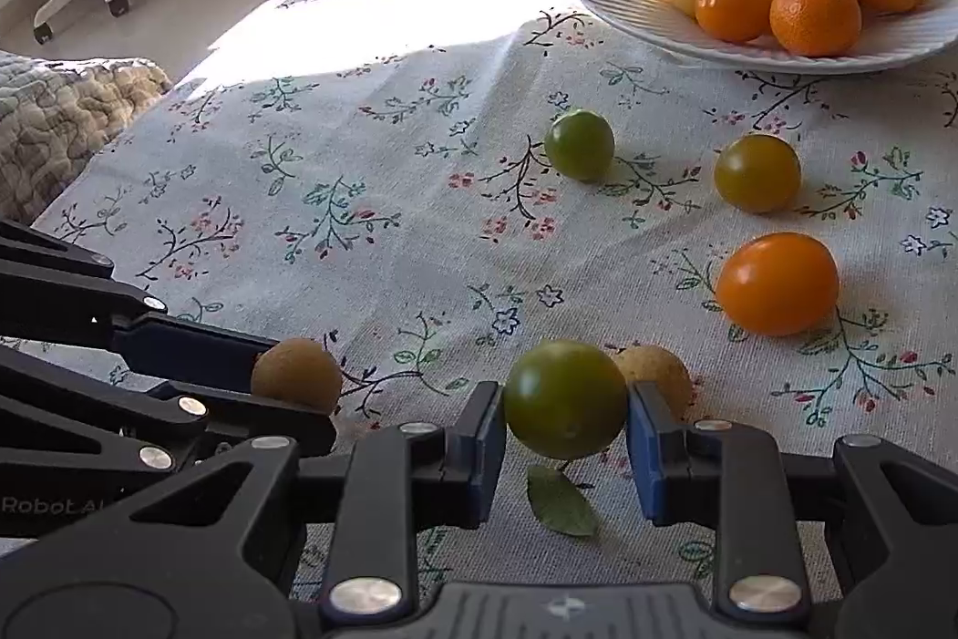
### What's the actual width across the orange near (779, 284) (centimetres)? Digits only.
4

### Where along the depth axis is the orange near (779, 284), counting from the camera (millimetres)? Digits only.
188

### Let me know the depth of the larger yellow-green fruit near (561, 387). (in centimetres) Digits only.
14

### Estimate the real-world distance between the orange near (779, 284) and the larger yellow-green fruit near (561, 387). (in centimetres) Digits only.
8

